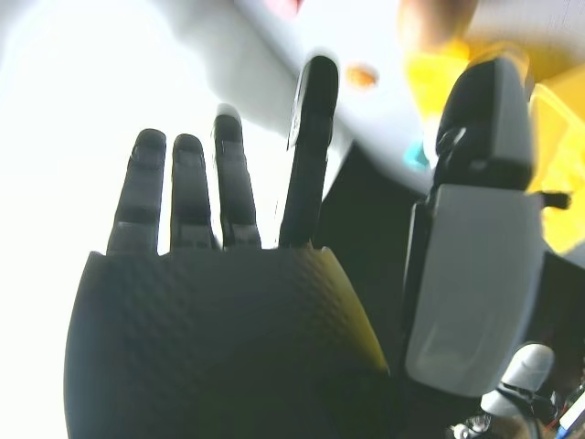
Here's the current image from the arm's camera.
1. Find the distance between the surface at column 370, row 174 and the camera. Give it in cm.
Roughly 75.8 cm.
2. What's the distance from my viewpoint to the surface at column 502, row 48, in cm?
Roughly 19.7 cm.
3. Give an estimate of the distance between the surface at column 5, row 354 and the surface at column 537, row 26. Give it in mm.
Roughly 558 mm.
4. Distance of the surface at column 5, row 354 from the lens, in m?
Roughly 0.304 m.
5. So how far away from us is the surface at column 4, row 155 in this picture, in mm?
Roughly 246 mm.
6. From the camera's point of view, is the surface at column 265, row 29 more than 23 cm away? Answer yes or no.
Yes.
